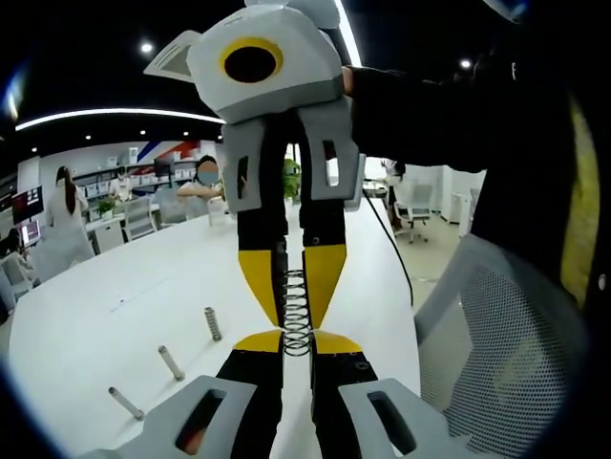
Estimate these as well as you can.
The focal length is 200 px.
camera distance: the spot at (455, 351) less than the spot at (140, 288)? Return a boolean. true
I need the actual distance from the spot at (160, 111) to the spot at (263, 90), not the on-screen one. 425.7 cm
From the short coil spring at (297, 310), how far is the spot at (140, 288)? 49.4 cm
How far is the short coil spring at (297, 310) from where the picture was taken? 11.3 cm
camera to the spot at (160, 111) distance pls 253.9 cm
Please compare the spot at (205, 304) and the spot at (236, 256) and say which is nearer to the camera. the spot at (205, 304)
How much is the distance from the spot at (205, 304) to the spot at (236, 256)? 24.4 cm
